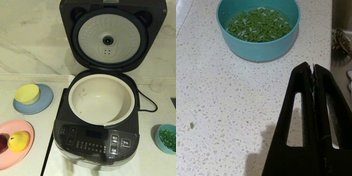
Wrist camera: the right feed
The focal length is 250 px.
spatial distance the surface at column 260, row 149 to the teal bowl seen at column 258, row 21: 17.7 cm
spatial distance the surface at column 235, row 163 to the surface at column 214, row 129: 4.9 cm
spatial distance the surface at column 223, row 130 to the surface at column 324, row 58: 16.8 cm
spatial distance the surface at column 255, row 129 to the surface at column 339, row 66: 32.9 cm
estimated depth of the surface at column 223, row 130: 29.9 cm
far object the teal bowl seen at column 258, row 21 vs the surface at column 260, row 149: the teal bowl seen at column 258, row 21
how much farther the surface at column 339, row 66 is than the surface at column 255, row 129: 25.5 cm
